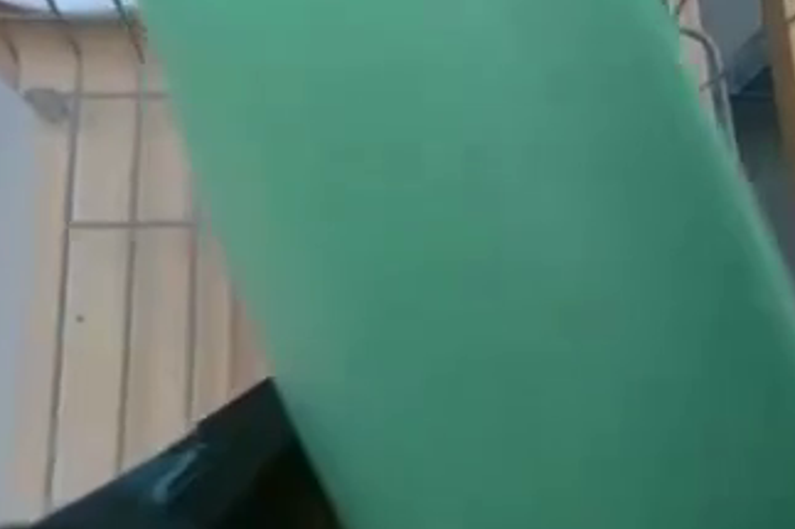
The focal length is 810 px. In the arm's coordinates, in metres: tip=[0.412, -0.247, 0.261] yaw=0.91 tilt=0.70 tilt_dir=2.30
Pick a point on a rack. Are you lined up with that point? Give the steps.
Rack: pixel (148, 217)
Spot straight below the gripper: (544, 365)
Gap right in the picture ≈ -0.118 m
Gap up in the picture ≈ 0.105 m
Picture right, in the arm's axes = (cos(yaw), sin(yaw)) = (cos(0.91), sin(0.91)) = (0.614, 0.790)
Picture up, in the arm's axes = (-sin(yaw), cos(yaw)) = (-0.790, 0.614)
Move = gap right × picture right + gap up × picture up = -0.118 × (0.614, 0.790) + 0.105 × (-0.790, 0.614) = (-0.155, -0.029) m
Goal = tip + move = (0.412, -0.247) + (-0.155, -0.029) = (0.257, -0.276) m
Distance to move = √((-0.155)² + (-0.029)²) = 0.158 m
Lined up (within 0.02 m)? 0.158 ≥ 0.02, so no
